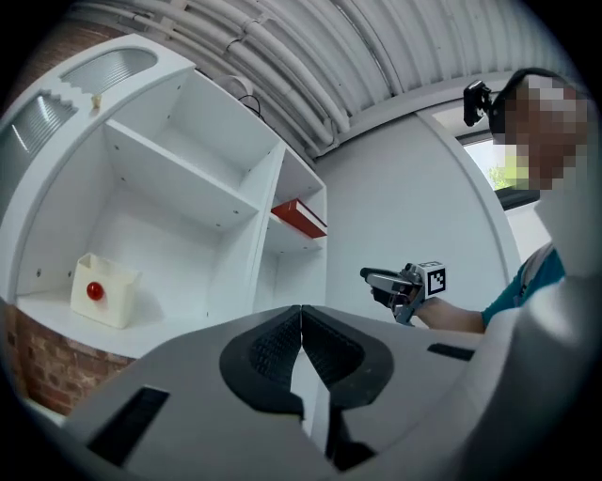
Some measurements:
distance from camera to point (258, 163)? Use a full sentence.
The distance between the camera and point (258, 163) comes out to 508 millimeters.

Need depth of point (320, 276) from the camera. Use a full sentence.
In this image, the depth of point (320, 276) is roughly 492 millimeters.

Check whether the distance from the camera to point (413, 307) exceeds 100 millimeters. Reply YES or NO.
YES.

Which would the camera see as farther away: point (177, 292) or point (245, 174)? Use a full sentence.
From the camera's viewpoint, the farther of point (177, 292) and point (245, 174) is point (245, 174).

